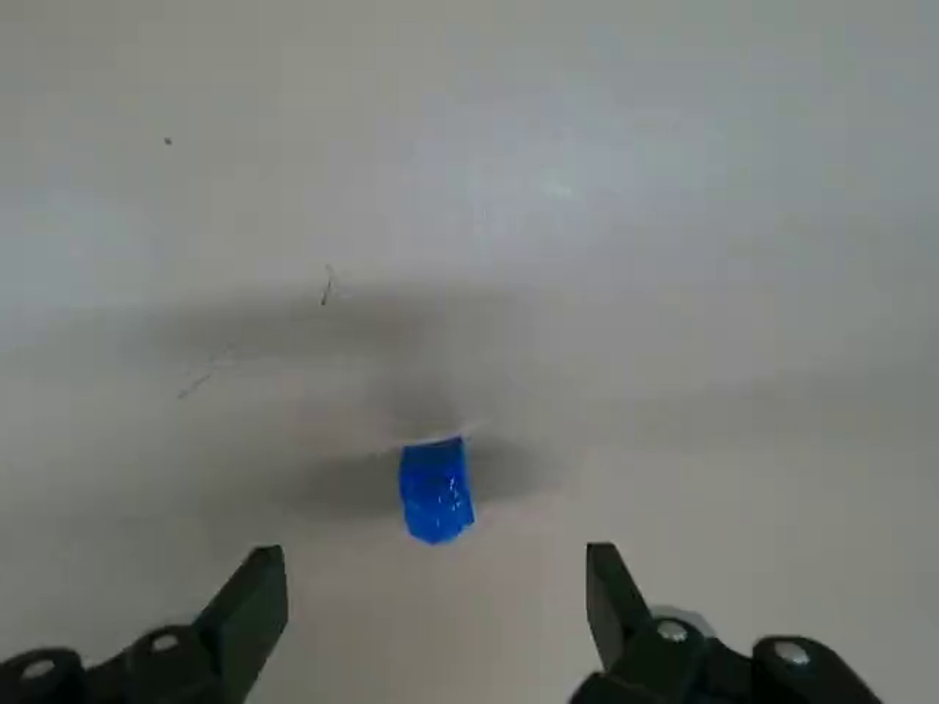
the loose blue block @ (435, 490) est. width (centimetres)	3.1
